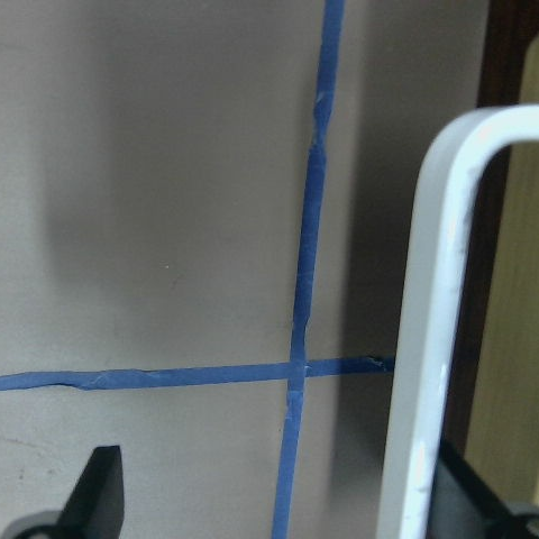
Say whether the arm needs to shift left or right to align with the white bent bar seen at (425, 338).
right

